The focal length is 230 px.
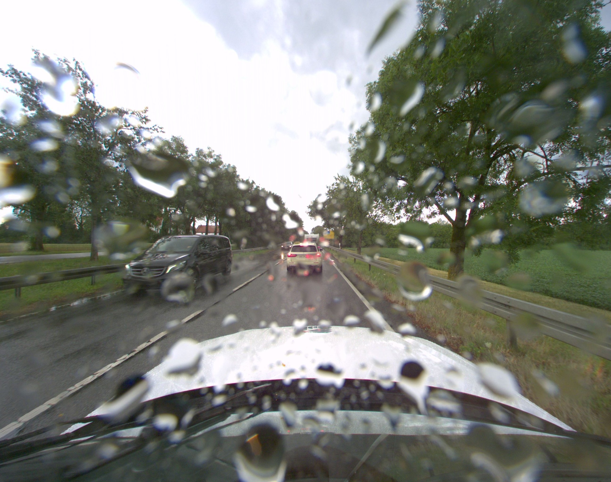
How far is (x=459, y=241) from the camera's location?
9367 mm

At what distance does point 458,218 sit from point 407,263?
17.1m

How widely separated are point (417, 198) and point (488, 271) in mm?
14480

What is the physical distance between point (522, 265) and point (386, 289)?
26.0 metres

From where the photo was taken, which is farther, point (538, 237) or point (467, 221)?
point (467, 221)

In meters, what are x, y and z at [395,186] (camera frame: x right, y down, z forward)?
(4.88, -2.98, 13.03)

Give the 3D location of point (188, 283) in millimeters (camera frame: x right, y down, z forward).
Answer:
(-4035, 1446, 7631)

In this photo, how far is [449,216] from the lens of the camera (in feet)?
33.1

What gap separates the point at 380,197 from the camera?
14.9 meters

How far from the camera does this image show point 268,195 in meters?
37.4

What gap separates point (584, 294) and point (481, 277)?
214 inches

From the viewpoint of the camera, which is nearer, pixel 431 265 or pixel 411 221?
pixel 411 221

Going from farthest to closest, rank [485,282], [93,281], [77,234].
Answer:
[77,234]
[485,282]
[93,281]

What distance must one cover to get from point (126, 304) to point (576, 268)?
3320cm

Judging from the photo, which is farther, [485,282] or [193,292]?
[485,282]

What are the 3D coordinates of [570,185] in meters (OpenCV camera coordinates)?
(6.88, -1.42, 6.04)

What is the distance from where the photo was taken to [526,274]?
1628 centimetres

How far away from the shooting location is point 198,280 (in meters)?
7.81

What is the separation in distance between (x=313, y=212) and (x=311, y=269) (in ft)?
122

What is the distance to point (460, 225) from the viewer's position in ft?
31.4

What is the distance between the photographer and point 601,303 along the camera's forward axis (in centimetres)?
942

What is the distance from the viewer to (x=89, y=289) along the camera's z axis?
24.1ft

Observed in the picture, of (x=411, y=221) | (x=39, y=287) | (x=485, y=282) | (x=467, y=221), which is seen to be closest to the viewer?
(x=39, y=287)
